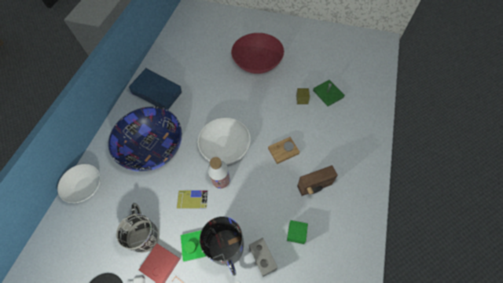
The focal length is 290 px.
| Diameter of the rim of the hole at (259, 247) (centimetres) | 1.4 |
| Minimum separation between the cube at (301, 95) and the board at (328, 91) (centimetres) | 2.8 |
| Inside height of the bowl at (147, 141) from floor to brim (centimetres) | 6.7 |
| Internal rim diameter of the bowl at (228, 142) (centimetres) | 15.3 |
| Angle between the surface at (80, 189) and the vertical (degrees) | 90 |
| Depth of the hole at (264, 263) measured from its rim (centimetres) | 1.4 |
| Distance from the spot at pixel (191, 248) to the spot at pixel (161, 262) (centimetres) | 8.2 |
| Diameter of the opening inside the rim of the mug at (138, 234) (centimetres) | 8.2 |
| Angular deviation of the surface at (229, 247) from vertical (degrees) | 90 |
